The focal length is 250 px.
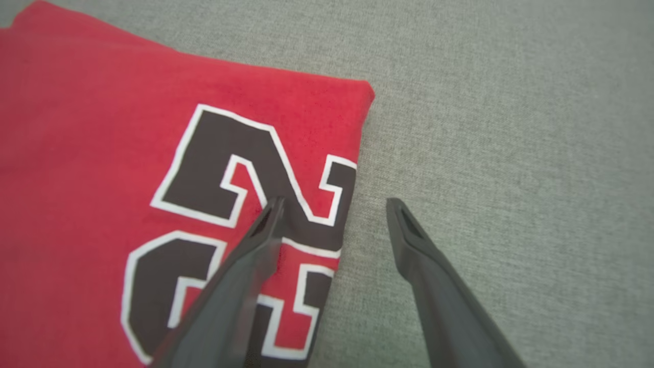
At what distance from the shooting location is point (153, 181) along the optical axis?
0.09m

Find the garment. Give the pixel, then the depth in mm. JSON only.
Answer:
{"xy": [102, 127], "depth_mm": 95}

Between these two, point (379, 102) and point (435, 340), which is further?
point (379, 102)

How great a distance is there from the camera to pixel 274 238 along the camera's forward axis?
0.274 ft

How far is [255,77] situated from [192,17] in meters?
0.09

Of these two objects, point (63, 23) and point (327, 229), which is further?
point (63, 23)

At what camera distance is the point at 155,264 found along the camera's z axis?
81mm

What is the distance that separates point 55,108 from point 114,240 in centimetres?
6.4

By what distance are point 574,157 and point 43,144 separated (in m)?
0.24

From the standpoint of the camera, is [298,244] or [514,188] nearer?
[298,244]

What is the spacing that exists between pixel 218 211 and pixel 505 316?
0.12 m

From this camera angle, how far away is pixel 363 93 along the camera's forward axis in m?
0.11

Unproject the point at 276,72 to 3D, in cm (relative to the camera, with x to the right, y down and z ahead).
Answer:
(-2.2, -4.9, 11.1)

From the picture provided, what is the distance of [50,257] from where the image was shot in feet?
0.27

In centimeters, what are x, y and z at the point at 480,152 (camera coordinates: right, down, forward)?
(7.8, -1.5, 12.6)

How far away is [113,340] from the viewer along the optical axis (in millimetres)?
77

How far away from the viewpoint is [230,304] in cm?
6.2

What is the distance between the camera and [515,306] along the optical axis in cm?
10.2
